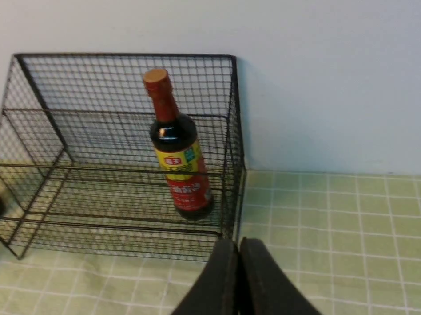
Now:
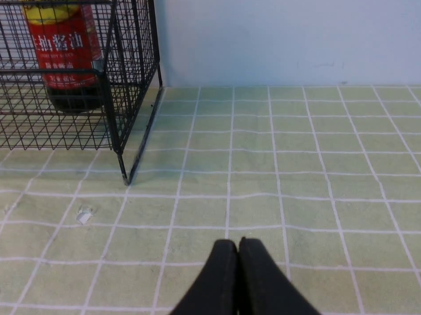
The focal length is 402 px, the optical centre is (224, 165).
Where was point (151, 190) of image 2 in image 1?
hidden
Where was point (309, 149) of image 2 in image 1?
[357, 252]
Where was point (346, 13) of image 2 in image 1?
[394, 133]
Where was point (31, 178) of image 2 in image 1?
[170, 268]
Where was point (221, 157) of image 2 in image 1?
[292, 256]
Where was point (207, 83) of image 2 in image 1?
[280, 169]
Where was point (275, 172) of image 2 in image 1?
[330, 274]
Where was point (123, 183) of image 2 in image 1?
hidden
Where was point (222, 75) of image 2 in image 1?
[293, 165]
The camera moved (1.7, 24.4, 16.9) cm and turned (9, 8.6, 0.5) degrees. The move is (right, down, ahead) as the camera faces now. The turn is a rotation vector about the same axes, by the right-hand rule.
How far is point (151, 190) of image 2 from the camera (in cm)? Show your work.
Same point in image 1: hidden, so can't triangulate
Depth by eye ~ 38.7 cm
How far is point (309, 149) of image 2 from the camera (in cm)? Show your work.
Same point in image 1: (357, 252)
Lens distortion: small
Without the rotation = (357, 252) rotated by (-9, -8.6, -0.5) degrees = (298, 315)
Shift in y = 315 - 149 = 166 px
Pixels from centre = 315 - 165 = 150 px
Depth = (focal length * move down - pixels from centre * move ahead) / shift = (402 * 24.4 - 150 * 16.9) / 166 = (9808.8 - 2535) / 166 = 7273.8 / 166 = 43.8 cm
